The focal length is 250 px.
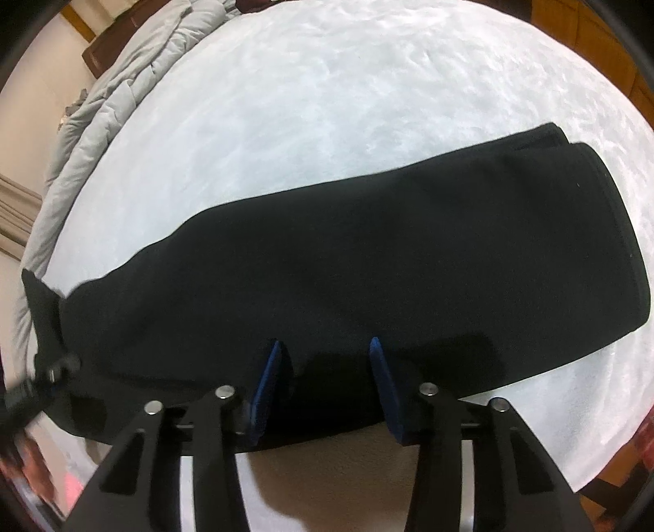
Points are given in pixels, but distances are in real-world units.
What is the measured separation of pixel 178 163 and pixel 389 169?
25.3 centimetres

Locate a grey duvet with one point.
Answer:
[119,102]

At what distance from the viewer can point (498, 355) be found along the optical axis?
0.099 meters

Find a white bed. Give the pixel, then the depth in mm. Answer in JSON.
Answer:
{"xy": [327, 102], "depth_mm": 191}

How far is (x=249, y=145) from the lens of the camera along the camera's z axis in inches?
8.12

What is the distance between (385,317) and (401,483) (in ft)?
0.307

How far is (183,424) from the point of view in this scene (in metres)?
0.061

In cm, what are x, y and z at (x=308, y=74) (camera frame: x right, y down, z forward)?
(-2.0, -23.7, 22.2)

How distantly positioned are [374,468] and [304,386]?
0.061m

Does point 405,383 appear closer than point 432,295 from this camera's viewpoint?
Yes

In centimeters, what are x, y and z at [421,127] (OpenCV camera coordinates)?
(7.0, -11.0, 15.0)

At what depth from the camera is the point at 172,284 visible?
0.515 feet

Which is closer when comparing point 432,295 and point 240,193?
point 432,295

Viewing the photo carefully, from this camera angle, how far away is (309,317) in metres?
0.127

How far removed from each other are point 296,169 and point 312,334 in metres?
0.122

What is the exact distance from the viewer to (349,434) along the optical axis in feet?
0.374

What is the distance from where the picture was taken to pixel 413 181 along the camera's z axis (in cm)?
13.6

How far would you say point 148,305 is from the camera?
0.519 ft

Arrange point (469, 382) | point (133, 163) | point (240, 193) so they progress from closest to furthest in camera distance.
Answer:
point (469, 382) < point (240, 193) < point (133, 163)
